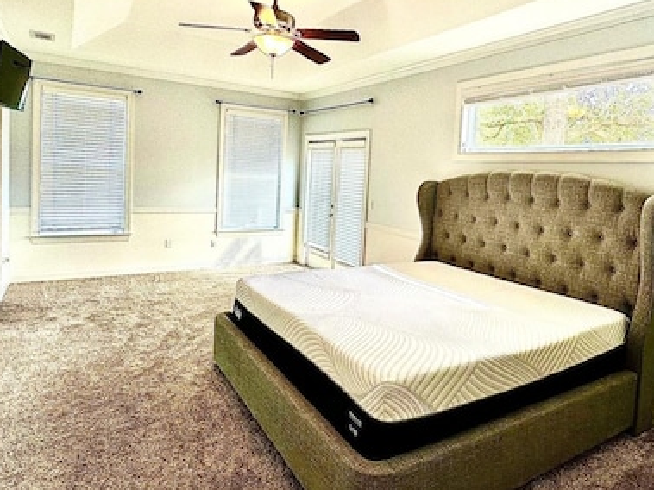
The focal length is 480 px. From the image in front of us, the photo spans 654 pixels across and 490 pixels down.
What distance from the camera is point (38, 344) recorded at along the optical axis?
378 cm

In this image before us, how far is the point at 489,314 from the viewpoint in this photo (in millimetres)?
2520

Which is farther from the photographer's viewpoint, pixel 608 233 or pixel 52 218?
pixel 52 218

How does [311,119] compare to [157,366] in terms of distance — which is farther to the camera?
[311,119]

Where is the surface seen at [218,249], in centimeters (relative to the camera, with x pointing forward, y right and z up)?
(647, -141, -2)

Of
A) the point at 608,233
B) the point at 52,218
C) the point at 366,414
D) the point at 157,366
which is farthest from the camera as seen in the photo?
the point at 52,218

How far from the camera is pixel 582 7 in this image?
2711 mm

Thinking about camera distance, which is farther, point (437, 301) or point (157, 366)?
point (157, 366)

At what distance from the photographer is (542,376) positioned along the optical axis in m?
2.17

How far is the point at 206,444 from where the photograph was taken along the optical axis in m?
2.52

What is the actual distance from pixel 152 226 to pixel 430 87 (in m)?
3.75

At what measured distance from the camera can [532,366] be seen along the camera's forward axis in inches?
83.5

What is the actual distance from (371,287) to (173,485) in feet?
4.88

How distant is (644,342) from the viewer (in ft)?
8.37

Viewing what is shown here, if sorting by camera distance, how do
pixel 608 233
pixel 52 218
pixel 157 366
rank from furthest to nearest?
pixel 52 218, pixel 157 366, pixel 608 233

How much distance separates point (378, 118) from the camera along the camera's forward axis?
198 inches

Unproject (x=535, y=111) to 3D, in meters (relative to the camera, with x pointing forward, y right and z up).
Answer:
(3.38, 1.57, 1.01)

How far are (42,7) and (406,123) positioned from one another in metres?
3.16

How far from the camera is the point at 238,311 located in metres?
3.17

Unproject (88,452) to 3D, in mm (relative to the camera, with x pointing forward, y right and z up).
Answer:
(2464, -1112, -963)

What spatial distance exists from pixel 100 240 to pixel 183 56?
236cm

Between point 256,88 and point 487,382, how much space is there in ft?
17.1

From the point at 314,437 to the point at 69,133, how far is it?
16.0 ft
